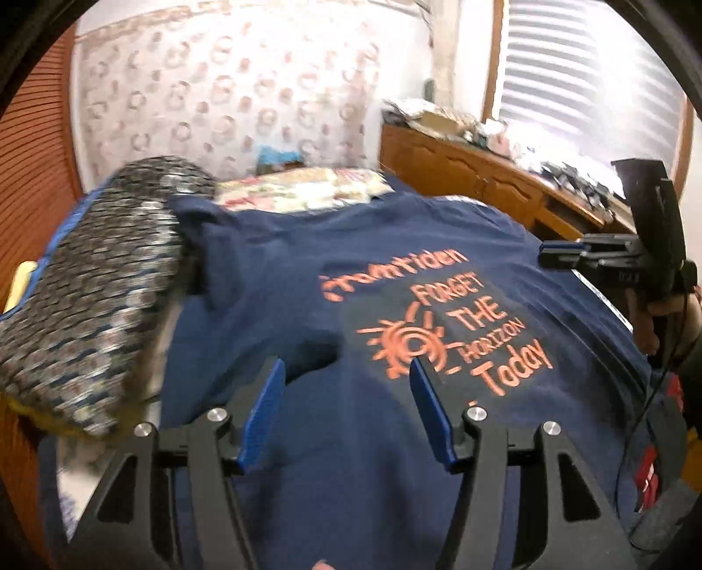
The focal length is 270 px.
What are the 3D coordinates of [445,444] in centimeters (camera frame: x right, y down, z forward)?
(2.8, 4.5, 6.7)

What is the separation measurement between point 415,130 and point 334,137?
63.5 centimetres

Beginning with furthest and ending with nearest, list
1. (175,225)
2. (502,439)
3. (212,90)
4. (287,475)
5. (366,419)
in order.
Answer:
(212,90), (175,225), (366,419), (287,475), (502,439)

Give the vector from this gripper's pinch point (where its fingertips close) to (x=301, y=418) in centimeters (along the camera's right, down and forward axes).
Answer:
(-2.9, 4.5, 2.4)

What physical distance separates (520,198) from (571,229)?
335 mm

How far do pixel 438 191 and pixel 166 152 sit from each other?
1.955 metres

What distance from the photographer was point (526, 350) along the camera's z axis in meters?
0.212

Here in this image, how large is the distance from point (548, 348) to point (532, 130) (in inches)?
73.71

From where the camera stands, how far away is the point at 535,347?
0.215 meters

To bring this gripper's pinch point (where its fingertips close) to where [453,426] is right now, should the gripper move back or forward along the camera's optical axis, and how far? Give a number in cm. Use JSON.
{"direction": "back", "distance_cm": 6.1}

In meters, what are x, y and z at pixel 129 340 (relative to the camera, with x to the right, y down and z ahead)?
(-0.135, 0.031, 0.123)

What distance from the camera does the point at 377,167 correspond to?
7.381ft

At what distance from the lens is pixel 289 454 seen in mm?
135

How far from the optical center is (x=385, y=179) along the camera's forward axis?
4.663 ft

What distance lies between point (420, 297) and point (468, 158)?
1538mm

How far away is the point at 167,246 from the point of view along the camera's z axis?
0.187 m

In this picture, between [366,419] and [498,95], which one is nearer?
[366,419]

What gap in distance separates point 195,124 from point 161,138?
0.268m

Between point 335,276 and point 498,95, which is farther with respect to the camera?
point 498,95

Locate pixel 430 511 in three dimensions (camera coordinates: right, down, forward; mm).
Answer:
(47, 126, 111)

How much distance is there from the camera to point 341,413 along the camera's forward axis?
159mm

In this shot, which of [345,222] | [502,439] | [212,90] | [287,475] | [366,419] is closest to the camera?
[502,439]

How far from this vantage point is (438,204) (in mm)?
406

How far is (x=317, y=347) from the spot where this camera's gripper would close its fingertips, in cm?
7.4

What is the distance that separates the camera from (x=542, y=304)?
26.6cm

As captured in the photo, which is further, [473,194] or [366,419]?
[473,194]

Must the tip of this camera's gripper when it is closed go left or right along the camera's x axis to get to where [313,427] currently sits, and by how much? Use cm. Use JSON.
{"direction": "left", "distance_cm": 2.1}
